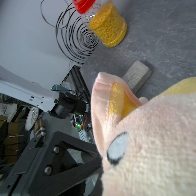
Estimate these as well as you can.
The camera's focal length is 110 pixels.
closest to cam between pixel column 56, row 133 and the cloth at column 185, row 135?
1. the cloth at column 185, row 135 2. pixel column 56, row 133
1
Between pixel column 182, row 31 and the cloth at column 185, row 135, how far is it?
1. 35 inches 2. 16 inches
2
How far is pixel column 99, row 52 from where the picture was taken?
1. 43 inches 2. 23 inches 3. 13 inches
2
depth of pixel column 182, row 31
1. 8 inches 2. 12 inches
2
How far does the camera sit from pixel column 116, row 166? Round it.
2 inches
